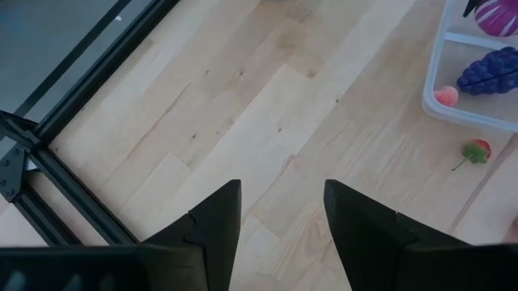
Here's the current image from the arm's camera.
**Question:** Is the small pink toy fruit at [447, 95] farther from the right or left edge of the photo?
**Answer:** Left

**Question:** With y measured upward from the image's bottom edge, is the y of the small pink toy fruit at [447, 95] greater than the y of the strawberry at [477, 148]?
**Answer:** Yes

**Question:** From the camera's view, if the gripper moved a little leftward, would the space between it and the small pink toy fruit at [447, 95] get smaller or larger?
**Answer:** Larger

